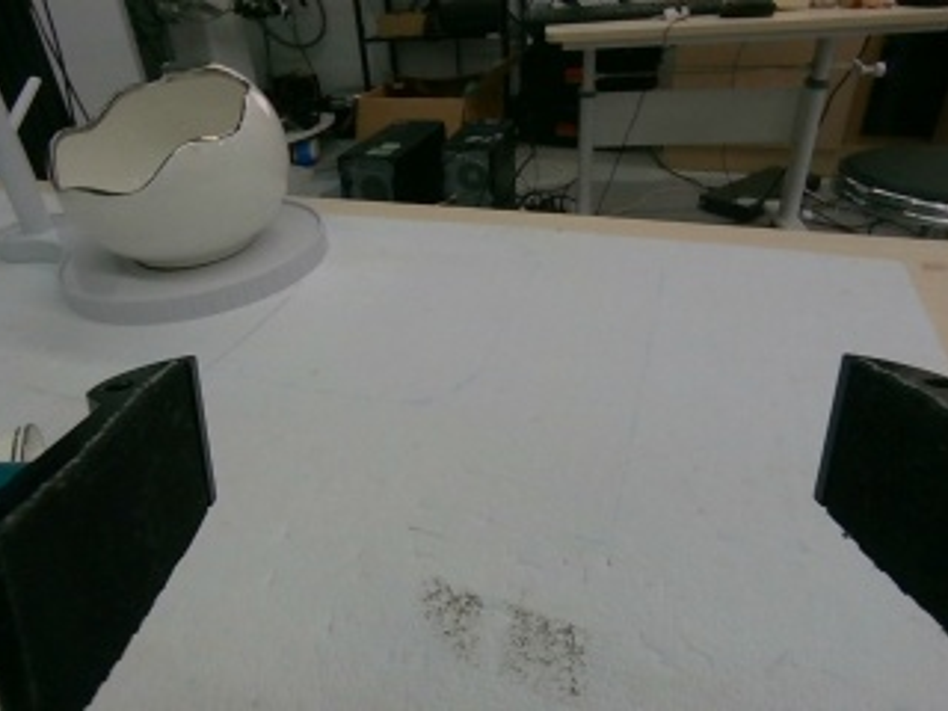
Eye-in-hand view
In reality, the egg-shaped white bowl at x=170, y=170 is 4.9 inches wide.
